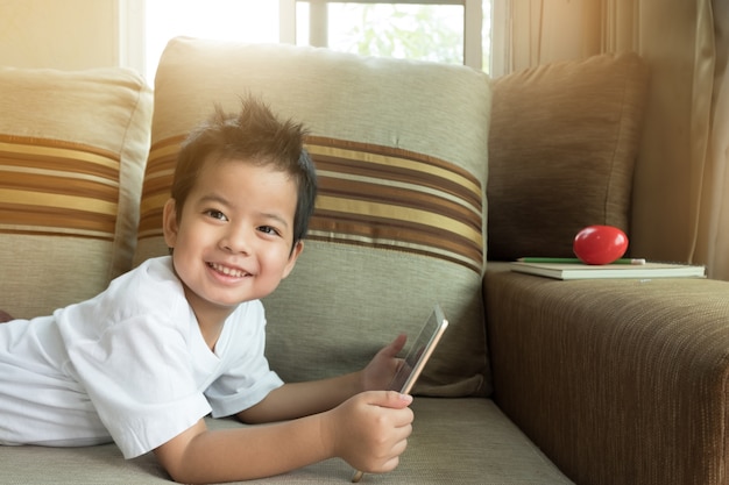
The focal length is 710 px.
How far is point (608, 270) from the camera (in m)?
1.02
